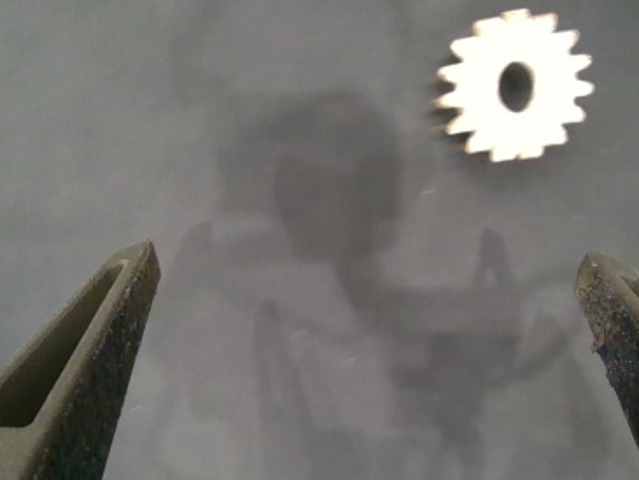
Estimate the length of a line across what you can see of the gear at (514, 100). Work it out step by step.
Actual size ≈ 4.3 cm
Edge pixels: (509, 12), (518, 158)
Size in the image = √((518 − 509)² + (158 − 12)²) = 146 px
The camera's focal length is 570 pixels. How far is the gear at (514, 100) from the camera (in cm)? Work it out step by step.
Depth = focal length × actual size ÷ size in the image = 570 × 4.3 ÷ 146 = 16.8 cm
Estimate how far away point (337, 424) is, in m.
0.218
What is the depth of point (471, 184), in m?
0.200
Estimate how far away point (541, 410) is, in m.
0.221
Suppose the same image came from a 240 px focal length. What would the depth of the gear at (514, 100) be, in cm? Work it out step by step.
Depth = focal length × actual size ÷ size in the image = 240 × 4.3 ÷ 146 = 7.1 cm
